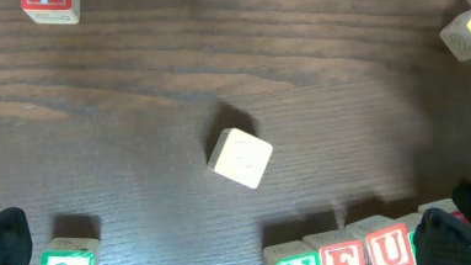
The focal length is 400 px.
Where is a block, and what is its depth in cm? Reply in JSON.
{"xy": [242, 150], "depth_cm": 25.7}
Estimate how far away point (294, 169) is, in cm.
29.3
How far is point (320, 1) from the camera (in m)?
0.313
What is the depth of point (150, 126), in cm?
27.8
